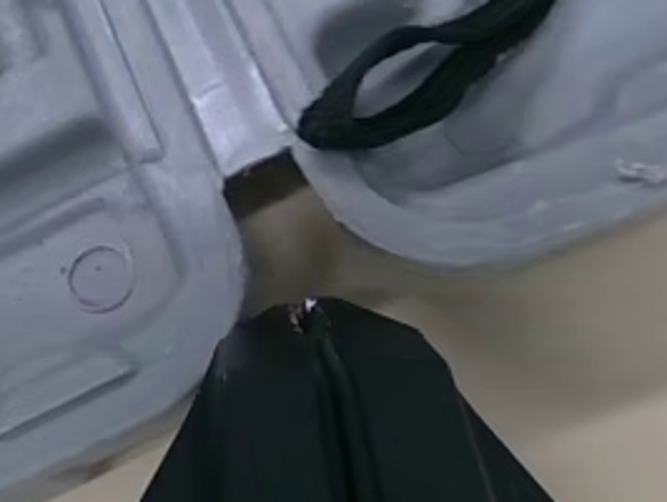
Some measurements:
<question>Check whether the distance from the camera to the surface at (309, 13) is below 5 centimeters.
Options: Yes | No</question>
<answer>No</answer>
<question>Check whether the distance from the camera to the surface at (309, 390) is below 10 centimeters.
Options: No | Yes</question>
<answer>Yes</answer>
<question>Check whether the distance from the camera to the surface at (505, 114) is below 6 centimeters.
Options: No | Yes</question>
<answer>No</answer>
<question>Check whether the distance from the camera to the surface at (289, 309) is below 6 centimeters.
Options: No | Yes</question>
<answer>No</answer>
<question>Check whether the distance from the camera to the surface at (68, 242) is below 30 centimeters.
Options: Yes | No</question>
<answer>Yes</answer>
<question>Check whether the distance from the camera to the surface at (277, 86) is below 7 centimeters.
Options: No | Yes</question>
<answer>No</answer>
